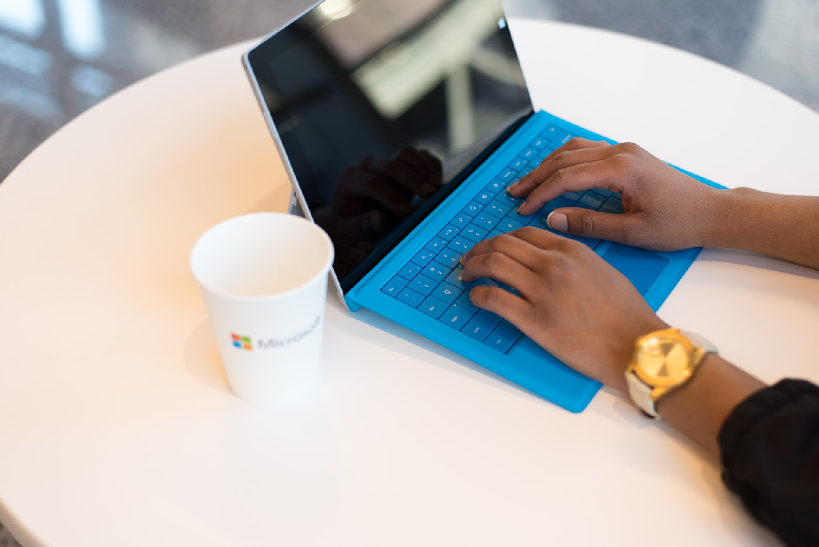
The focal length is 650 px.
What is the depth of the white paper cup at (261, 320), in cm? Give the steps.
Endpoints: (261, 212), (261, 403)
True size ~ 16.8 cm
Size in the image = 403 - 212 = 191 px
Distance = focal length * true size / size in the image = 650 * 16.8 / 191 = 57.2 cm
